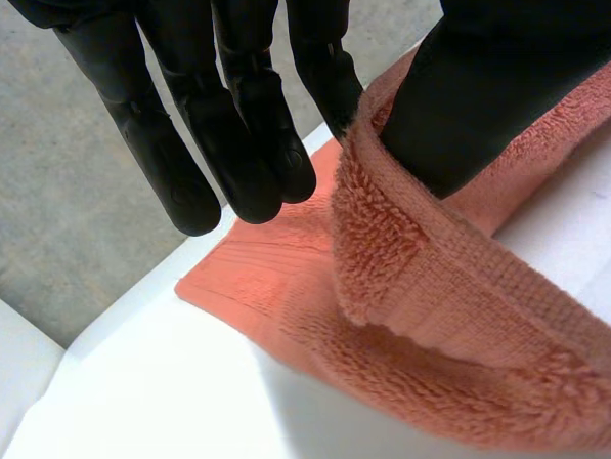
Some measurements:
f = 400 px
I want to know how far the spot at x=368, y=56 is from the camera. Use centimetres. Return JSON.
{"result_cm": 67.8}
Quick one: the spot at x=100, y=248 or the spot at x=57, y=430, which is farther out from the camera? Return JSON.
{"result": "spot at x=100, y=248"}
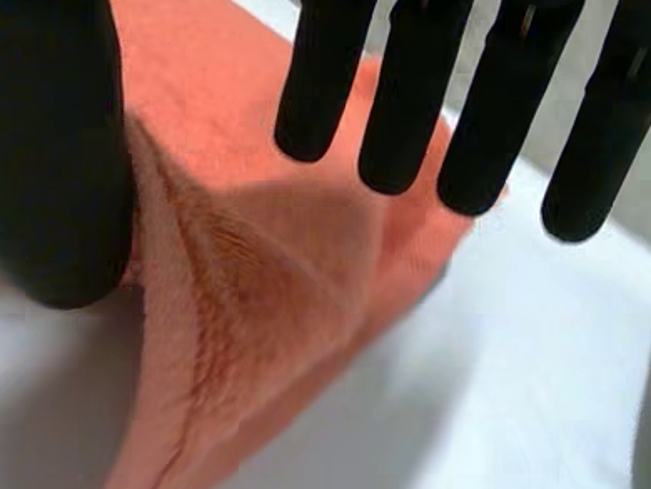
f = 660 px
I want to know how far the spot at x=366, y=421 is from the camera. Use centimetres. Return JSON.
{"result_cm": 18.7}
